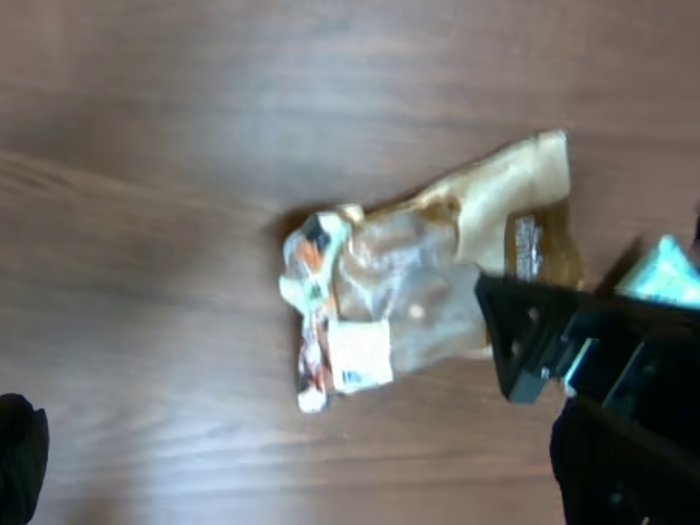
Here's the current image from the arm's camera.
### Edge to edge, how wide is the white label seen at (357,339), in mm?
about 42 mm

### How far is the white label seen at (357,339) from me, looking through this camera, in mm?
about 325 mm

